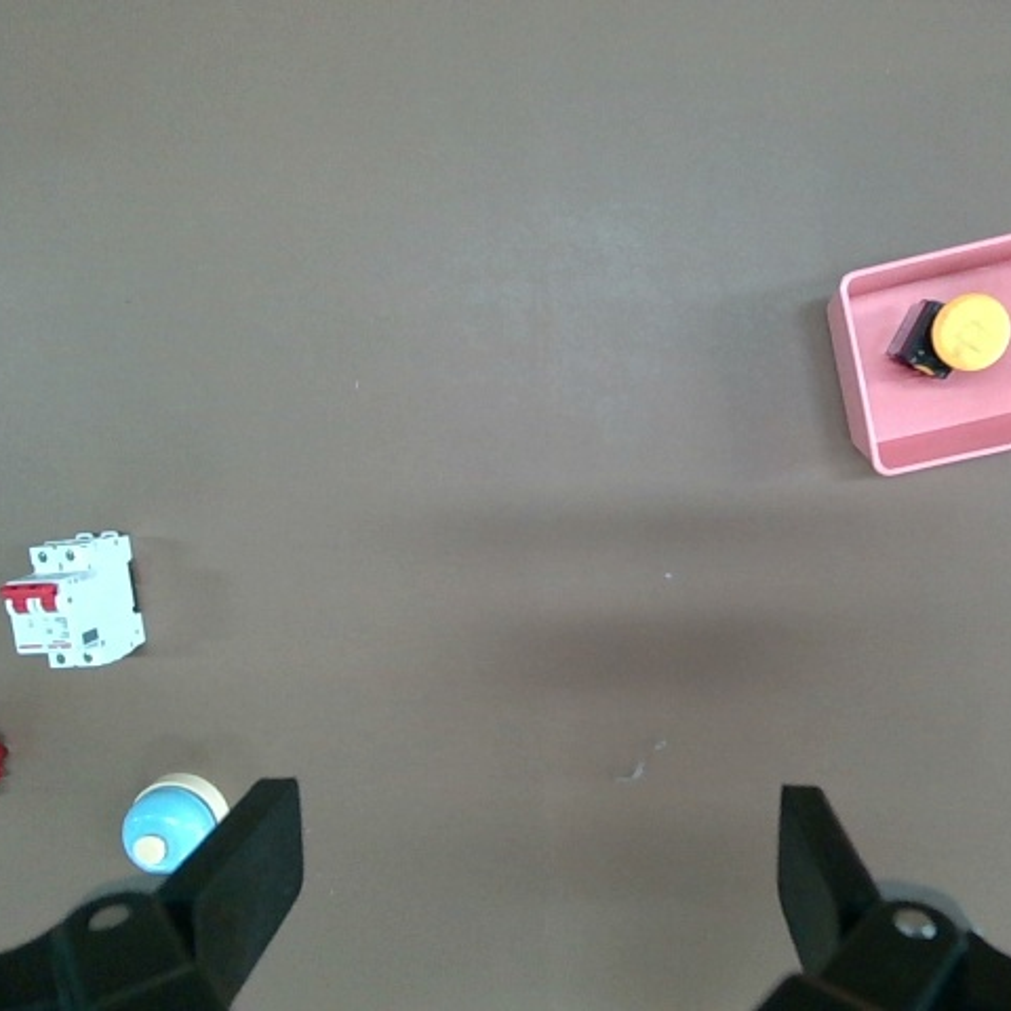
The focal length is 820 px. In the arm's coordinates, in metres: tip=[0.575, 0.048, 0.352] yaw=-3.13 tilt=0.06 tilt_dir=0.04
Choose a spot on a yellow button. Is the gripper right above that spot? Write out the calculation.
Yellow button: at (972, 327)
Spot straight below the gripper: (610, 536)
Offset right in the picture ~ 0.187 m
Offset up in the picture ~ 0.118 m
Picture right, in the arm's axes = (cos(yaw), sin(yaw)) = (cos(-3.13), sin(-3.13)) = (-1.000, -0.012)
Picture up, in the arm's axes = (-sin(yaw), cos(yaw)) = (0.012, -1.000)
Move = offset right * picture right + offset up * picture up = 0.187 * (-1.000, -0.012) + 0.118 * (0.012, -1.000) = (-0.186, -0.120) m
Target = tip + move = (0.575, 0.048) + (-0.186, -0.120) = (0.389, -0.072) m
Distance to move = sqrt((-0.186)**2 + (-0.120)**2) = 0.221 m
Lined up (within 0.02 m)? 0.221 >= 0.02, so no
